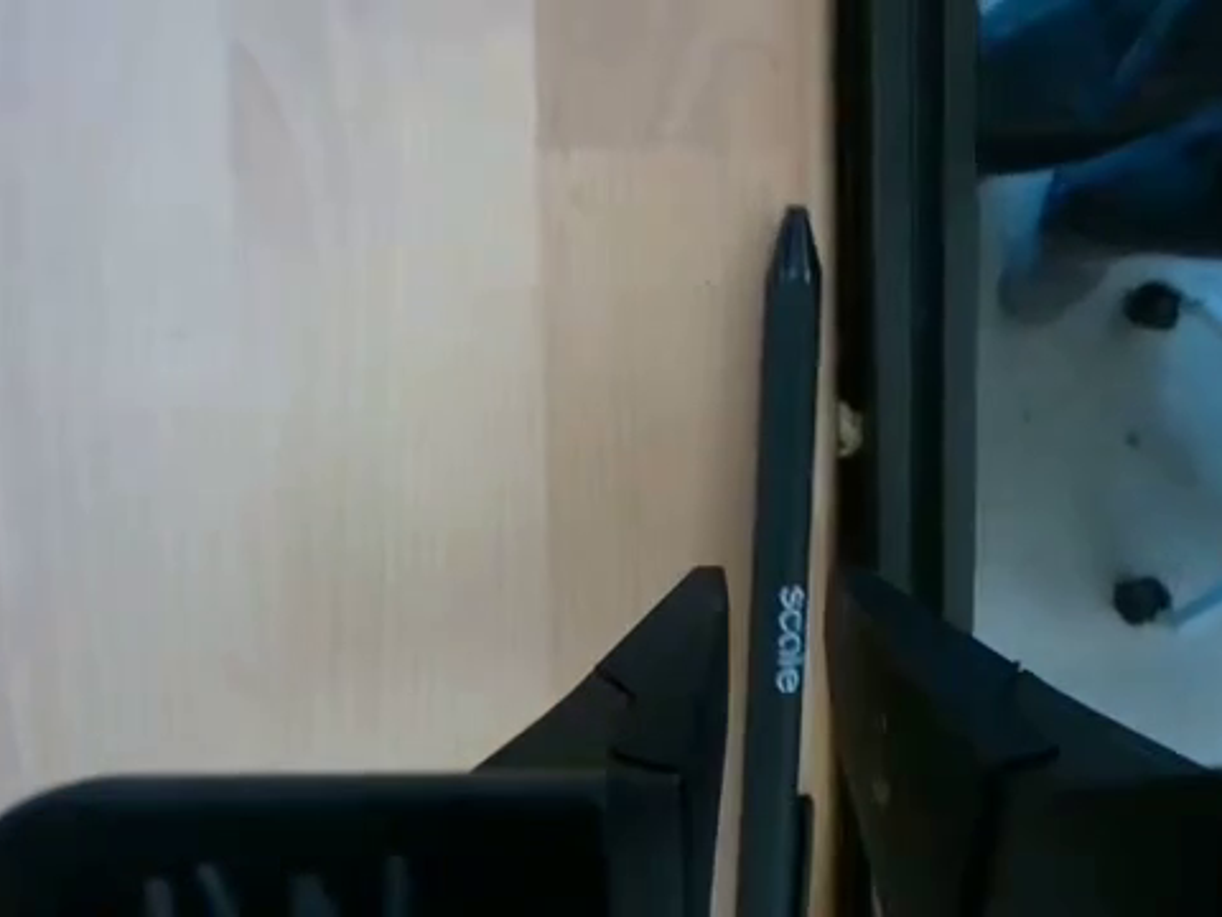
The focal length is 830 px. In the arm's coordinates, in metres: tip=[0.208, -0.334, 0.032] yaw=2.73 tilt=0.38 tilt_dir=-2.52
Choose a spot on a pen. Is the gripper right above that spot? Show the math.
Pen: at (782, 548)
Going straight down, the gripper lands at: (711, 570)
Offset right in the image ≈ 0.010 m
Offset up in the image ≈ 0.005 m
Image right, in the arm's axes = (cos(yaw), sin(yaw)) = (cos(2.73), sin(2.73)) = (-0.916, 0.400)
Image up, in the arm's axes = (-sin(yaw), cos(yaw)) = (-0.400, -0.916)
Move = offset right × image right + offset up × image up = 0.010 × (-0.916, 0.400) + 0.005 × (-0.400, -0.916) = (-0.011, -0.001) m
New position = tip + move = (0.208, -0.334) + (-0.011, -0.001) = (0.197, -0.335) m
Length of the move = √((-0.011)² + (-0.001)²) = 0.011 m
Lined up (within 0.02 m)? 0.011 < 0.02, so yes
